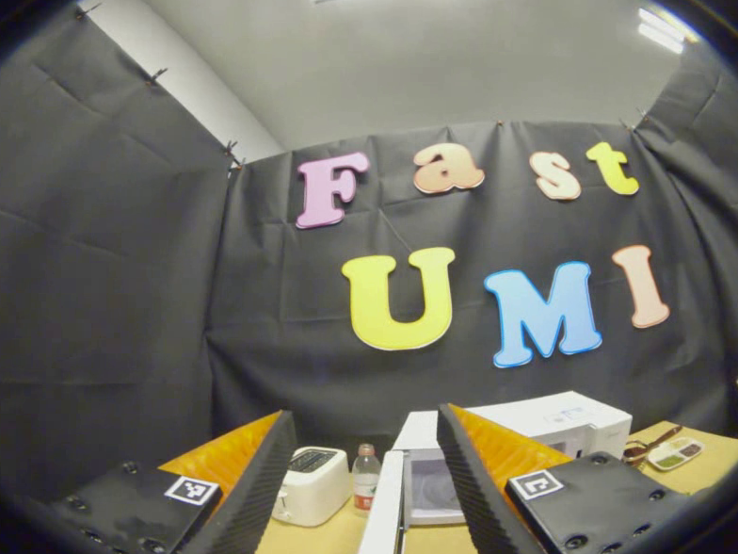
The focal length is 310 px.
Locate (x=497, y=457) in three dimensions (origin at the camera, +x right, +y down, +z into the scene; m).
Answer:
(0.049, 0.077, 0.087)

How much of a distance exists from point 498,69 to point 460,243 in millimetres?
2026

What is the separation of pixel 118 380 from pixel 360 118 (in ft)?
8.770

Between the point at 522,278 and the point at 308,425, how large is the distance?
0.818 metres

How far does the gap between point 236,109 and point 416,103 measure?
1.500 meters

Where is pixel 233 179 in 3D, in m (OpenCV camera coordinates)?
(-0.609, -0.501, 1.199)

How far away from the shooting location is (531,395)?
0.706 metres

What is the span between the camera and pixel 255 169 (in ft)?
4.073

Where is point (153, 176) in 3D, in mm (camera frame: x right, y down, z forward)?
(-731, -389, 780)

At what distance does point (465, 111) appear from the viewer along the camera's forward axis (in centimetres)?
216.1

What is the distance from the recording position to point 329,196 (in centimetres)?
110.2

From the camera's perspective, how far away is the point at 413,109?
7.240 feet

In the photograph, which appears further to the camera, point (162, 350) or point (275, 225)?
point (275, 225)

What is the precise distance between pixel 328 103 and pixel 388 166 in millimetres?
1622

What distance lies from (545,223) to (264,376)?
1.071 meters

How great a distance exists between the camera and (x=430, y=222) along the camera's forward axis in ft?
3.174

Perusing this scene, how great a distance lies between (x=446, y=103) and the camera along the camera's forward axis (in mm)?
2103

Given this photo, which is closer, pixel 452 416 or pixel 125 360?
pixel 452 416

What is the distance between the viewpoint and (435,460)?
38.6 cm

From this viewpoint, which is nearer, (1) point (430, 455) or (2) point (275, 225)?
(1) point (430, 455)

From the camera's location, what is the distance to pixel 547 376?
28.02 inches

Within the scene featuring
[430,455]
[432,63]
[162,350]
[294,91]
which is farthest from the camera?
[294,91]

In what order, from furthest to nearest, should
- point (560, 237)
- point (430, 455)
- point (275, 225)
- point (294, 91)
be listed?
1. point (294, 91)
2. point (275, 225)
3. point (560, 237)
4. point (430, 455)
